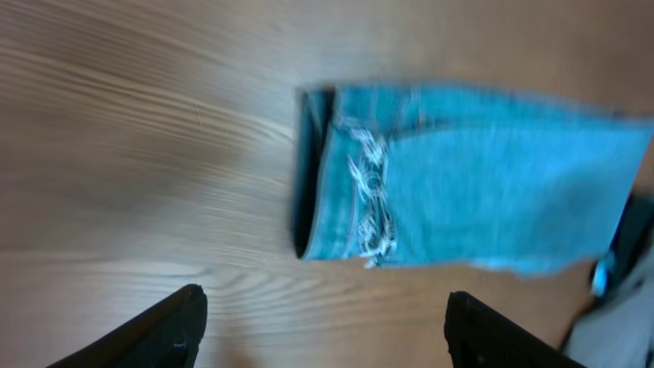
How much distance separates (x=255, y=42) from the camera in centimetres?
30.8

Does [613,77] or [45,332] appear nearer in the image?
[45,332]

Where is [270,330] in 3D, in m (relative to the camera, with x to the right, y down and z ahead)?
(-0.067, 0.169, 0.385)

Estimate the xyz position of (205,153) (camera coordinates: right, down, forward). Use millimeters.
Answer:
(-117, -30, 317)

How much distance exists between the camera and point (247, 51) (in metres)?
0.307

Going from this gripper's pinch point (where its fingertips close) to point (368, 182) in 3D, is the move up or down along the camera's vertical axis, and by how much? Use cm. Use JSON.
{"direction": "up", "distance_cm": 3.6}

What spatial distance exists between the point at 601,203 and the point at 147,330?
579 mm

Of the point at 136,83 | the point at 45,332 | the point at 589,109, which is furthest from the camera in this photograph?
the point at 589,109

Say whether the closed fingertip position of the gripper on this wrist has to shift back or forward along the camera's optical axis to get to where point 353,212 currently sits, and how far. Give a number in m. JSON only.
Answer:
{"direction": "forward", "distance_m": 0.220}

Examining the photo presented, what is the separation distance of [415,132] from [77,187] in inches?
12.65

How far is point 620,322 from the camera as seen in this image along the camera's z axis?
55.9cm

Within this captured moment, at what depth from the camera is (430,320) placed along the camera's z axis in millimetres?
460

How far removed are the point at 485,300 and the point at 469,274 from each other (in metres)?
0.060

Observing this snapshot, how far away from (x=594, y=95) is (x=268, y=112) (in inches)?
17.67

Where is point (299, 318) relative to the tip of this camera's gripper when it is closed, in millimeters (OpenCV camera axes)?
(-33, 125, 298)

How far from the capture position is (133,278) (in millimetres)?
323

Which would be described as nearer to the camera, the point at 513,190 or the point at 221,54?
the point at 221,54

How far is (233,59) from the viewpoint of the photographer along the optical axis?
0.305m

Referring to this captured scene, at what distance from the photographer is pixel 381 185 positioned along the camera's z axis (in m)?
0.327

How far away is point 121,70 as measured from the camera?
280mm

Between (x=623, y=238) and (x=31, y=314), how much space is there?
0.791m

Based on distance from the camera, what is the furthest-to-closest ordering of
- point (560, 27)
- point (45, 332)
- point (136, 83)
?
point (560, 27), point (45, 332), point (136, 83)

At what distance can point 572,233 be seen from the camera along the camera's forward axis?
46.2 centimetres

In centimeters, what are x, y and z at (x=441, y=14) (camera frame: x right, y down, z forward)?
(12.3, -18.5, 35.8)

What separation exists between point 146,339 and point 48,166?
0.979 ft

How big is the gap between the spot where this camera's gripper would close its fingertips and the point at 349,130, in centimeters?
22.5

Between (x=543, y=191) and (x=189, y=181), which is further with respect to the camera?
(x=543, y=191)
